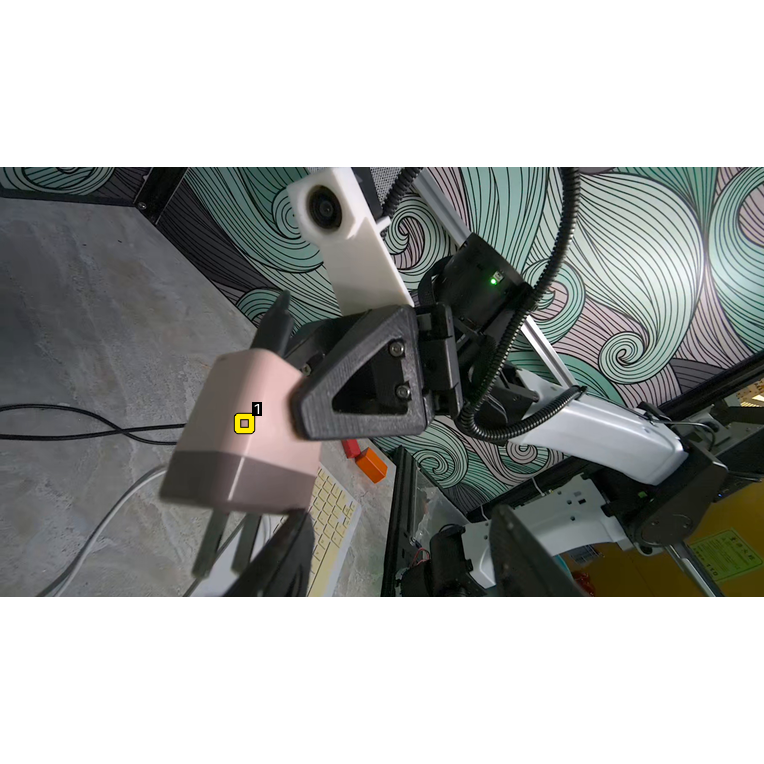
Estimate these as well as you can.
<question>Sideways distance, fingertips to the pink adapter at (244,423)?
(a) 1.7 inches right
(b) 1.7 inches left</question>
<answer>(b)</answer>
